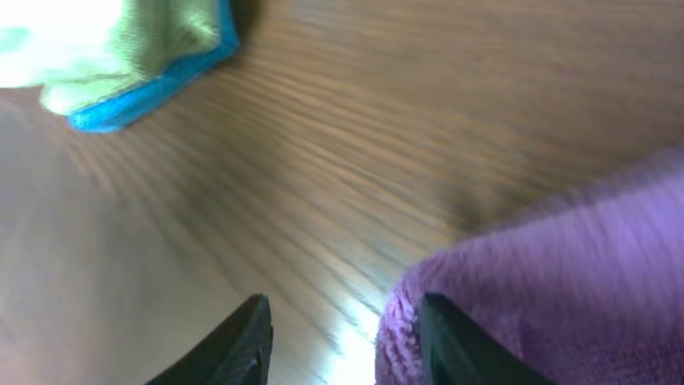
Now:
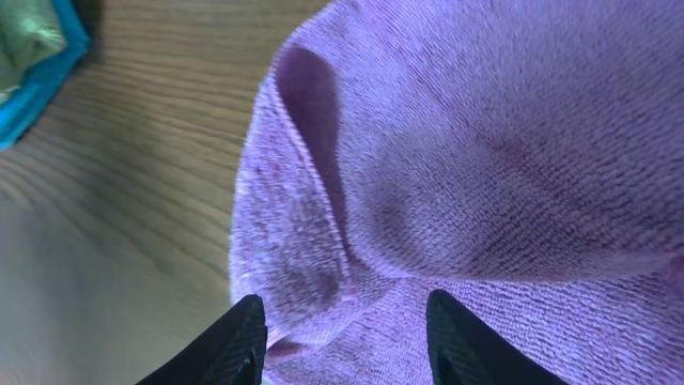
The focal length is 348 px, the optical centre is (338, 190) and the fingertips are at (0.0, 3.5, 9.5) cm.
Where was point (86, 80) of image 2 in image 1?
[219, 83]
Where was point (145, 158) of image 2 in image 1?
[265, 180]
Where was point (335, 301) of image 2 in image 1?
out of view
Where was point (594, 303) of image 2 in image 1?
out of view
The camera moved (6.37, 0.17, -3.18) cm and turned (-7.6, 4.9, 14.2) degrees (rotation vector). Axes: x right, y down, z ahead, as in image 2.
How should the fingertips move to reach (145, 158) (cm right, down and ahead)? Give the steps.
In image 1: (265, 180)
Lens distortion: small
Corrected for the turn = (265, 180) rotated by (7.6, -4.9, -14.2) degrees = (227, 156)
Shift in x = 227 - 145 = 82 px
Pixels from centre = 227 - 338 = -111 px
Depth = (focal length * move right - pixels from centre * move ahead) / shift = (348 * 6.37 - (-111) * (-3.18)) / 82 = (2216.76 - 352.98) / 82 = 1863.78 / 82 = 22.7 cm
Right of the camera ≈ -12.7 cm
Down from the camera ≈ -2.1 cm
From the fingertips = (right, down, depth) - fingertips = (-12.7, -2.1, 22.7) - (0.0, 3.5, 9.5) = (-12.7, -5.6, 13.2) cm
Between the fingers? no
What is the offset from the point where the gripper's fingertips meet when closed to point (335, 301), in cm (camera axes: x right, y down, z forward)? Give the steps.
In image 1: out of view, so can't triangulate
Depth by eye ≈ 14.0 cm
Right of the camera = (x - centre x) * depth / focal length = (335 - 338) * 14.0 / 348 = -0.1 cm
Down from the camera = (y - centre y) * depth / focal length = (301 - 190) * 14.0 / 348 = 4.5 cm
From the fingertips = (right, down, depth) - fingertips = (-0.1, 4.5, 14.0) - (0.0, 3.5, 9.5) = (-0.1, 1.0, 4.5) cm
Between the fingers? no
